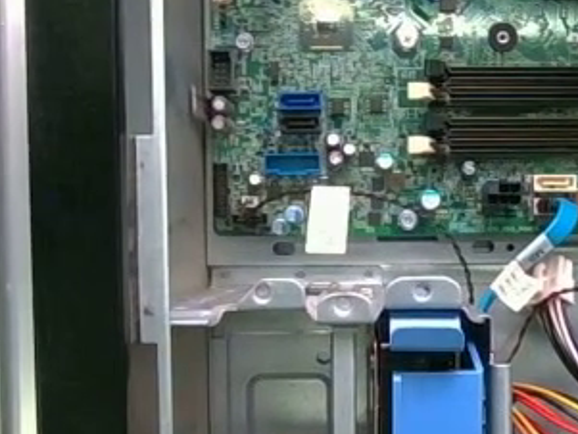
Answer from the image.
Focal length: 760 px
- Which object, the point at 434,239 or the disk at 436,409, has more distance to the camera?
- The point at 434,239.
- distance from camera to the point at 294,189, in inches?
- 12.3 in.
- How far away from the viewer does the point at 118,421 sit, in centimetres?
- 15.9 cm.
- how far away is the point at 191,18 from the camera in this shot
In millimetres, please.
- 304 mm.
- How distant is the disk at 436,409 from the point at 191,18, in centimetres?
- 19.5 cm.
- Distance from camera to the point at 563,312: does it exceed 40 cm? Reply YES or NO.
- NO.
